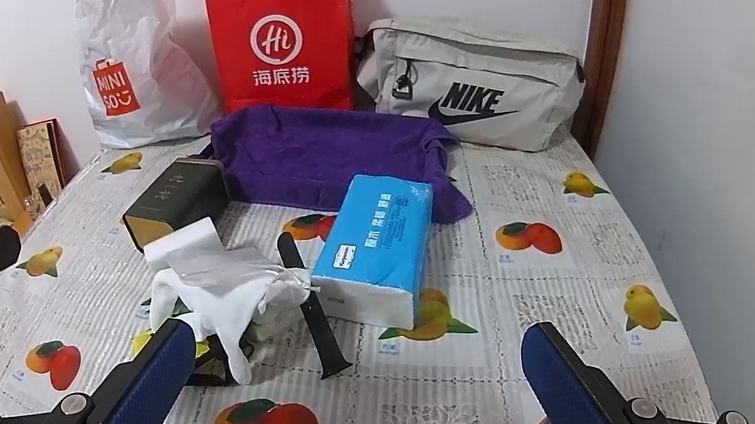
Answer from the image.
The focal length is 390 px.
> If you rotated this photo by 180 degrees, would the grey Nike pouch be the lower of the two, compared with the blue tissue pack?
yes
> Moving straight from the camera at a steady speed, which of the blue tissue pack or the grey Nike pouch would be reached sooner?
the blue tissue pack
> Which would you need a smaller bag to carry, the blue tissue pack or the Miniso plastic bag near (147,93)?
the blue tissue pack
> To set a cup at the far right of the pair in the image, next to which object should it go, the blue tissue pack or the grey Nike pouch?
the grey Nike pouch
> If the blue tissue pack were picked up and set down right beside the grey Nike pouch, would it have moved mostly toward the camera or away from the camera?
away from the camera
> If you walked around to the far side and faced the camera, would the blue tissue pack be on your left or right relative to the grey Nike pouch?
right
